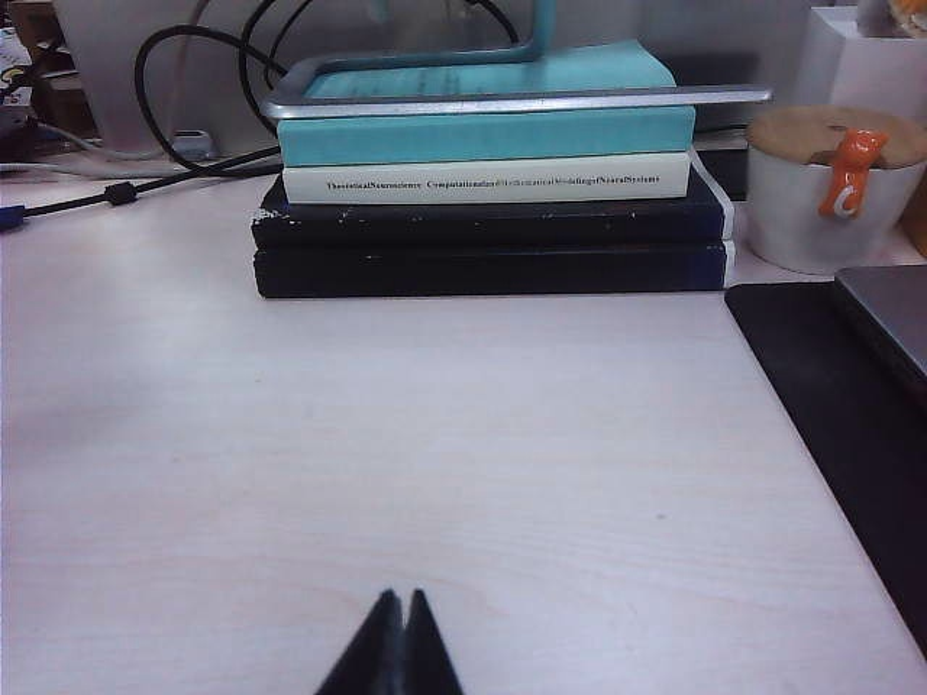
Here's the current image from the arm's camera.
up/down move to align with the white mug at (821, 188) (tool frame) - 0.040 metres down
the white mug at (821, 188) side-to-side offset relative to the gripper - 0.203 metres right
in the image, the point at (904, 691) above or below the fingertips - below
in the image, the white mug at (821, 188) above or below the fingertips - above
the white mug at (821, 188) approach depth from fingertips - 0.313 metres
